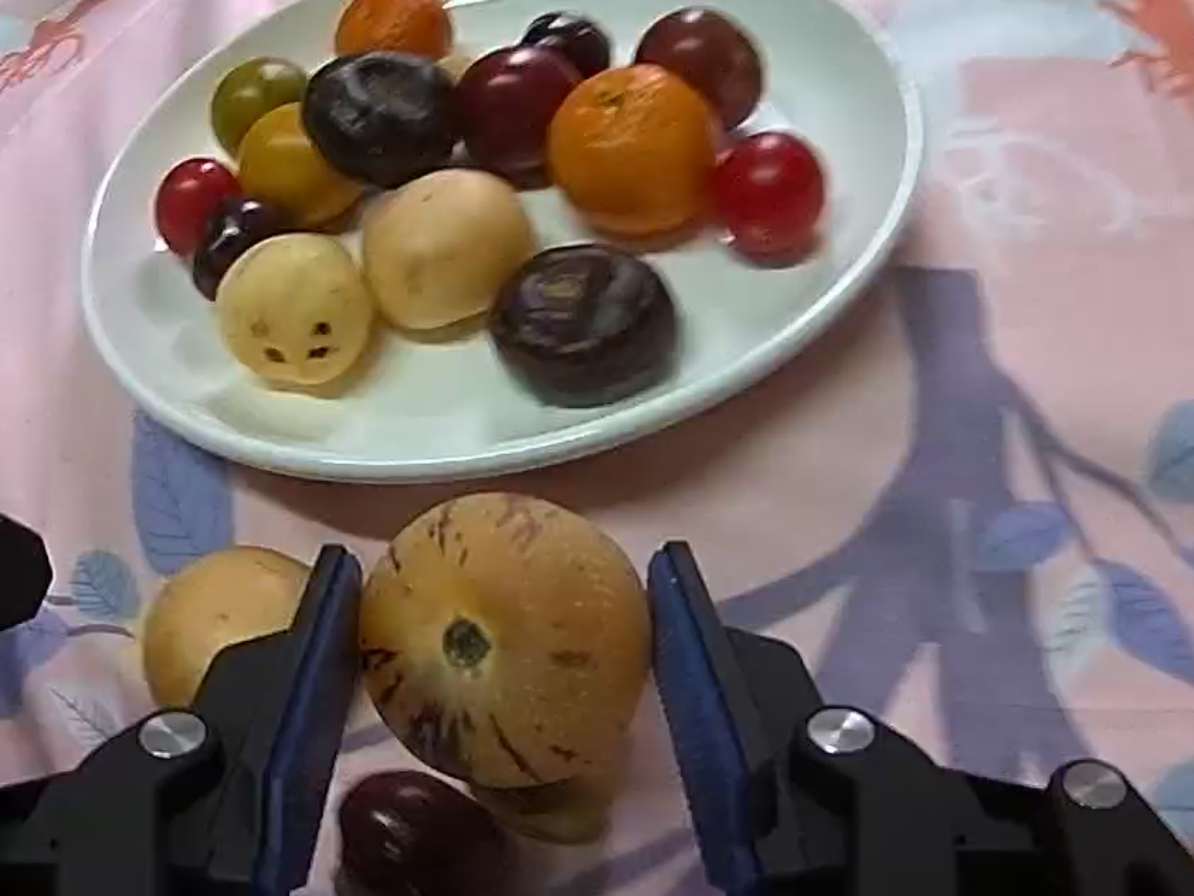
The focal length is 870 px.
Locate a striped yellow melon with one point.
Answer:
(505,652)
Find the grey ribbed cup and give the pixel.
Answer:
This image doesn't seem to have a grey ribbed cup in it.
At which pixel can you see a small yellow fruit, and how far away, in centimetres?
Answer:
(566,813), 14 cm
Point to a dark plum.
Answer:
(417,848)
